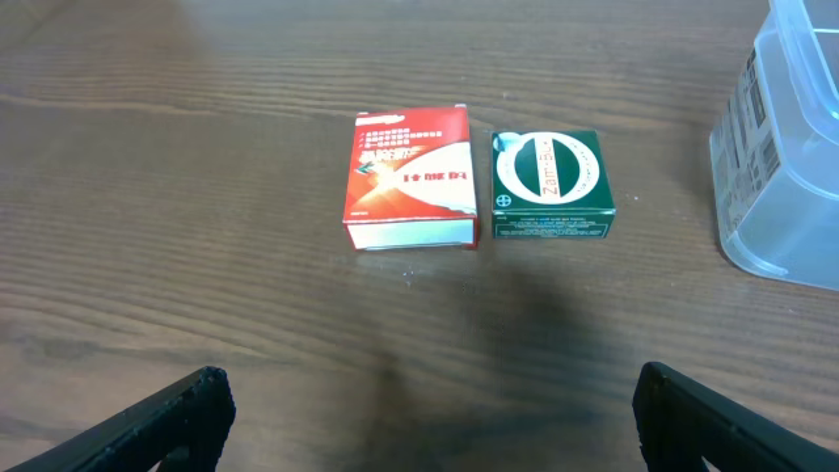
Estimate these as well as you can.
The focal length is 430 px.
Prompt: Do we move right or left to line up with the green box located at (552, 192)? Return JSON.
Response: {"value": "right"}

Prompt: How far off are the gripper fingertips from the red box located at (412, 209)? [m] Return JSON.
Response: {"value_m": 0.140}

Prompt: fingertips to the green box located at (552, 192), forward component along the approach axis only? [m] Return JSON.
Response: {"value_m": 0.144}

